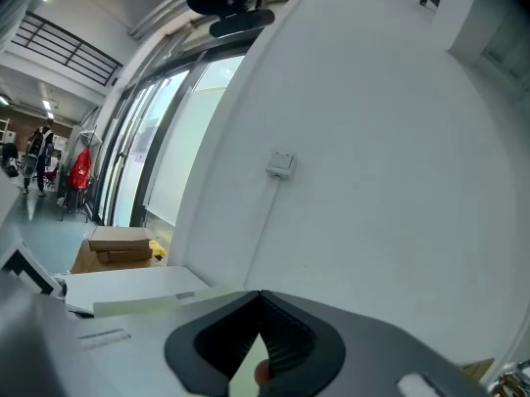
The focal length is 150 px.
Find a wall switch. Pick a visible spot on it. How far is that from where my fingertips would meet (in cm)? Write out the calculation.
Where the fingertips would meet: at (251, 287), depth: about 10.7 cm
Wall switch: at (281, 164), depth: about 45.6 cm
Ahead = object depth - fingertip depth = 45.6 - 10.7 = 34.9 cm
Right of the fingertips: about 7.4 cm
Down from the fingertips: about -22.7 cm
Distance = sqrt(ahead^2 + right^2 + down^2) = sqrt(34.9^2 + 7.4^2 + (-22.7)^2) = 42.3 cm
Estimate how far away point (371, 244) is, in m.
0.381
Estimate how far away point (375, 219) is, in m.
0.380
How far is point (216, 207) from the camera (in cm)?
55.7
